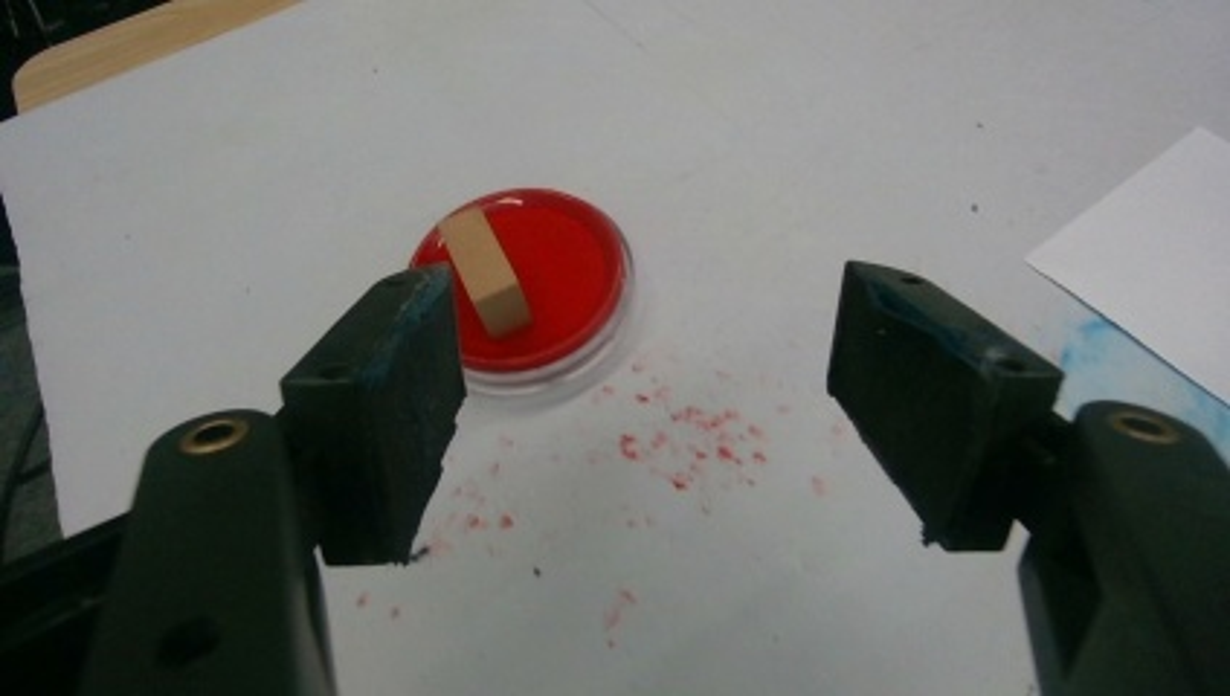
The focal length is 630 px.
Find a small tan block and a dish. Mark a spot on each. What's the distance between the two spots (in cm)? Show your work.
Small tan block: at (483, 271), depth ≈ 18.7 cm
Dish: at (561, 274), depth ≈ 21.3 cm
Difference across the image ≈ 2.1 cm
Depth difference = 21.3 - 18.7 = 2.6 cm
Distance = sqrt(difference across the image^2 + depth difference^2) = sqrt(2.1^2 + 2.6^2) = 3.3 cm
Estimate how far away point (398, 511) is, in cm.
8.1
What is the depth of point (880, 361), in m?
0.098
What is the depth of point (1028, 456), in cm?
7.6
